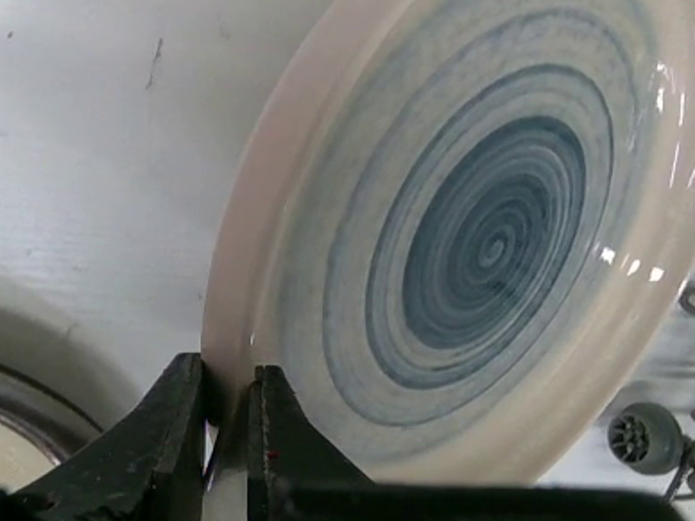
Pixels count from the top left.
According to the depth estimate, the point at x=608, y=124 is 20.6 centimeters from the camera.
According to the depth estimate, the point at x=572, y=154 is 20.0 centimeters from the camera.
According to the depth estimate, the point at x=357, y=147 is 14.1 centimeters from the camera.
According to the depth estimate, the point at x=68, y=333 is 24.9 centimeters from the camera.
